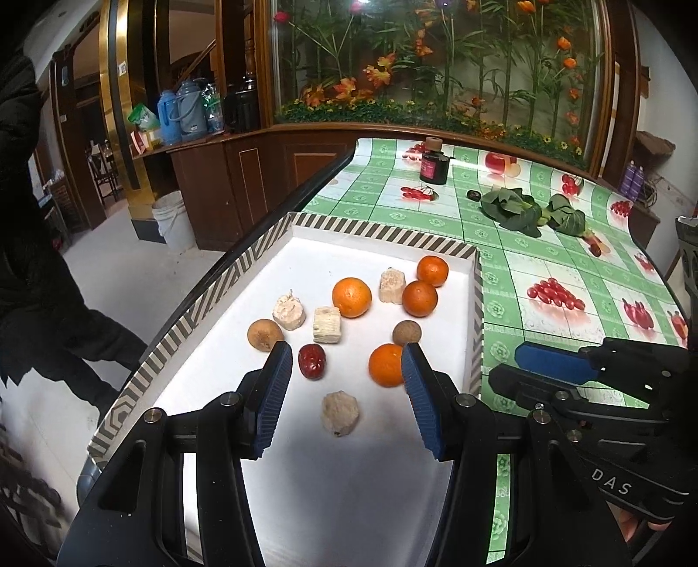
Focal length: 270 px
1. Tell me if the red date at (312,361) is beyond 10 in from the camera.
no
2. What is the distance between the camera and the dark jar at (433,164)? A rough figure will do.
18 in
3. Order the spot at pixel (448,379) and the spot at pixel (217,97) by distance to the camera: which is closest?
the spot at pixel (448,379)
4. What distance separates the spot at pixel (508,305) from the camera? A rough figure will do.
10 in
